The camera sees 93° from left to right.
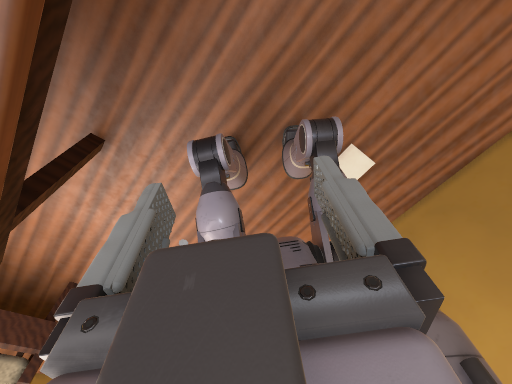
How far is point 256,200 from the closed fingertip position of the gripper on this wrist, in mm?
1125

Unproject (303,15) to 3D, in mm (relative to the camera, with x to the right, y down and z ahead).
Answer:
(166, -616, 845)

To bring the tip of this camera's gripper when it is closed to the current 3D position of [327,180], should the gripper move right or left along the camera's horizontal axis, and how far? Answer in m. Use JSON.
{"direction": "right", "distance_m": 0.047}

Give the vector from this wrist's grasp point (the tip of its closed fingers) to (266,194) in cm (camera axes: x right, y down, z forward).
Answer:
(6.5, 1.6, 110.6)

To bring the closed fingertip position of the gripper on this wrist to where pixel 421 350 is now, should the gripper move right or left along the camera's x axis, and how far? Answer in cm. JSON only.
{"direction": "right", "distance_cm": 4.4}

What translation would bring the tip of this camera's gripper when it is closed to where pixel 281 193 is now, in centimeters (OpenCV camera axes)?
(14.3, 1.0, 110.8)

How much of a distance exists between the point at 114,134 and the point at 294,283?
1181mm

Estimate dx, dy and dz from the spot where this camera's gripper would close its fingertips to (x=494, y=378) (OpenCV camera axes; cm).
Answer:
(22.5, 17.1, 6.0)

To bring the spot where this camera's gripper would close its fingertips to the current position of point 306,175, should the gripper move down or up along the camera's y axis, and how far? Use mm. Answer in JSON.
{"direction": "up", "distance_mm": 66}

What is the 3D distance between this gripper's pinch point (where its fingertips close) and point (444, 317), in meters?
0.276

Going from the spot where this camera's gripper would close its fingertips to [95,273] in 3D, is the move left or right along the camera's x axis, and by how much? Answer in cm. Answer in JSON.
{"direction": "left", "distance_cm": 5.3}

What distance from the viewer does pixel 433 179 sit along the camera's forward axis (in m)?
1.277

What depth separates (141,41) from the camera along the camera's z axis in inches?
33.78

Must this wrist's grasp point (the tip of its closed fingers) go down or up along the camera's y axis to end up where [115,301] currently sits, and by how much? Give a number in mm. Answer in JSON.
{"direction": "down", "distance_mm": 35}

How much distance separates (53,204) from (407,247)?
1559mm

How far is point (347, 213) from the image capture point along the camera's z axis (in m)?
0.103

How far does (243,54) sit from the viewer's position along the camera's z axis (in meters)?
0.900

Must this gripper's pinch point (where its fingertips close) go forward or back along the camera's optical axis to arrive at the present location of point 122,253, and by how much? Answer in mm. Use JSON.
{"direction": "back", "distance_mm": 54}

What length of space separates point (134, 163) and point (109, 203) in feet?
0.950

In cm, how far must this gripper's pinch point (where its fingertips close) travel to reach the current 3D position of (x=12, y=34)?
31.1
